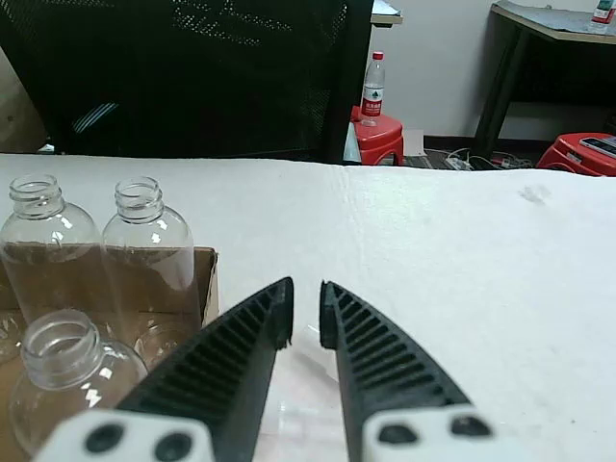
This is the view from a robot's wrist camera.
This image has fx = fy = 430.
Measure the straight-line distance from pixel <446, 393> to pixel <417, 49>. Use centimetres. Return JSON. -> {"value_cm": 225.7}
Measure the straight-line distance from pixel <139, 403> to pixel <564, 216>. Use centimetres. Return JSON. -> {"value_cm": 47.0}
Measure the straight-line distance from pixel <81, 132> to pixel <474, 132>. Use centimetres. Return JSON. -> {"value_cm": 210.7}
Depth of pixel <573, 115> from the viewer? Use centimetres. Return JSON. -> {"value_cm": 213.2}
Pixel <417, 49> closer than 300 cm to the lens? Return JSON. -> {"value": true}
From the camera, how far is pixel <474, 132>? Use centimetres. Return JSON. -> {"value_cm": 232.7}
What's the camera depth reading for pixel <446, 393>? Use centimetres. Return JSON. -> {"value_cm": 8.3}
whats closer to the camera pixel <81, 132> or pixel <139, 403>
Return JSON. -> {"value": "pixel <139, 403>"}
